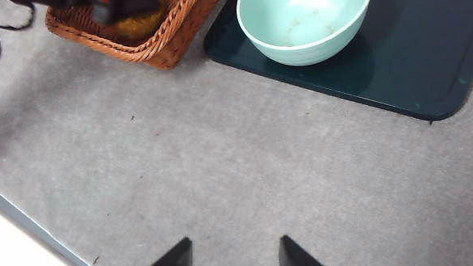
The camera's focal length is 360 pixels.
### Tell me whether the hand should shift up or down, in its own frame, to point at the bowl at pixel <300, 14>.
up

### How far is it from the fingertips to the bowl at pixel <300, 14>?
32.6 cm

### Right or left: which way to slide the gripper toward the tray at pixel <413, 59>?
right

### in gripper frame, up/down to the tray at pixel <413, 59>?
3.8 cm up

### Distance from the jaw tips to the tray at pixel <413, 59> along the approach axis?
23.6 cm

